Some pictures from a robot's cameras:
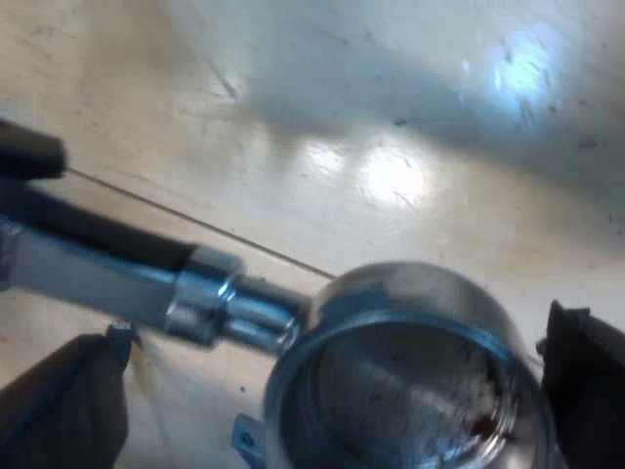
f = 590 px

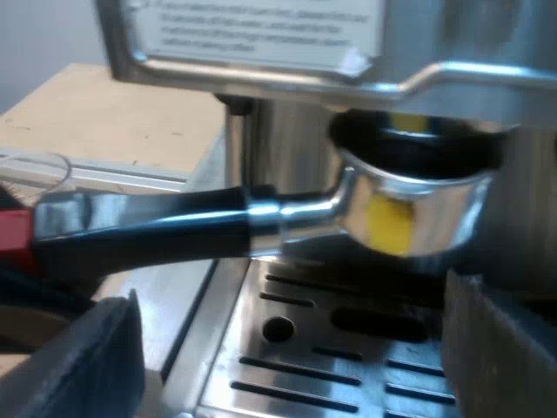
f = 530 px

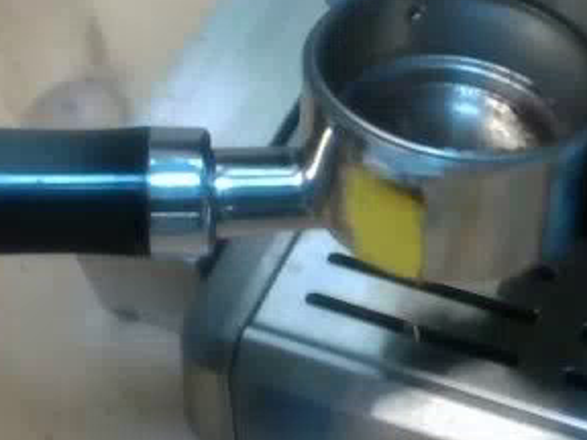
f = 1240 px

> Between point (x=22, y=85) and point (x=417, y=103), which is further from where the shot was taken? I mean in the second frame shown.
Point (x=22, y=85)
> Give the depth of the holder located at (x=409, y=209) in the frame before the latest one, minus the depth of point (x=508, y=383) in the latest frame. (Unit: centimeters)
-16.2 cm
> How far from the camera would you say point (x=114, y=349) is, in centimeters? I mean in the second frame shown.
9.3 cm
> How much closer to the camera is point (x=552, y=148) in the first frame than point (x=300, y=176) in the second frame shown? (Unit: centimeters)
7.3 cm
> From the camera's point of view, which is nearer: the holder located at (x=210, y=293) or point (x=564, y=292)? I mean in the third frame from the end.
The holder located at (x=210, y=293)
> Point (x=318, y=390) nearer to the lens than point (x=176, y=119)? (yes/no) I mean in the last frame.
Yes
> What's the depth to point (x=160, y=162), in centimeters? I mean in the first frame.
31.5 cm
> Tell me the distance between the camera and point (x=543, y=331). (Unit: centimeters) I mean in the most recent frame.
34.9 cm
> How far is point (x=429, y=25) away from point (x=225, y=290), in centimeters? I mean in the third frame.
13.3 cm
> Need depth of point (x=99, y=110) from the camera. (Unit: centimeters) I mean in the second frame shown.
62.1 cm
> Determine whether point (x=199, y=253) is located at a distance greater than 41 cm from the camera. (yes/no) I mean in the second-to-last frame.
No
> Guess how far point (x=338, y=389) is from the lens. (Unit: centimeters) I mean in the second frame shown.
28.0 cm
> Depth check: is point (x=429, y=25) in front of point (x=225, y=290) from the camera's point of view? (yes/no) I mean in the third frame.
Yes
